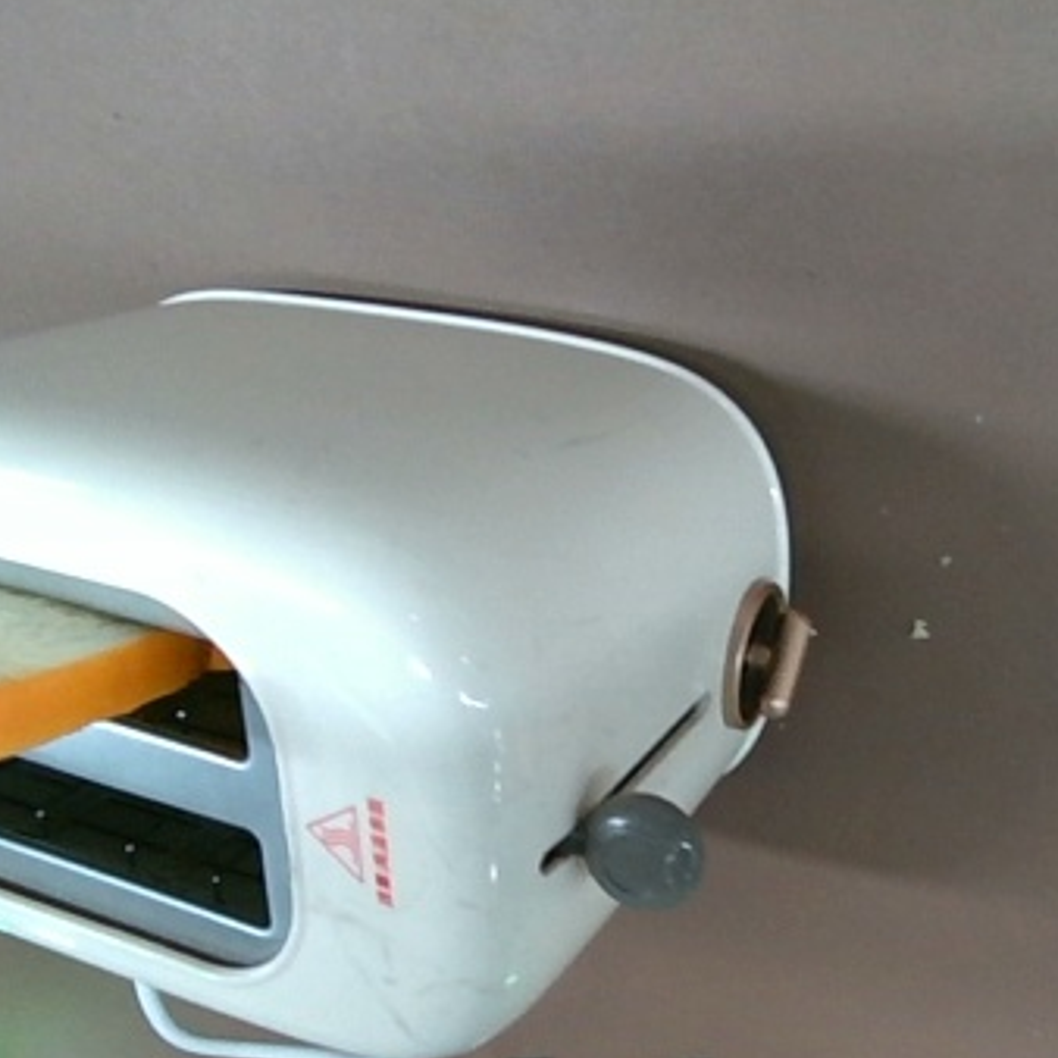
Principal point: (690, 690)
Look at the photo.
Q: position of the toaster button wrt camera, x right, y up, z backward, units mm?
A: [-8, -30, -226]
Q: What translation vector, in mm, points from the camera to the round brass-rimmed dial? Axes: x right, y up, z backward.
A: [19, 8, -313]
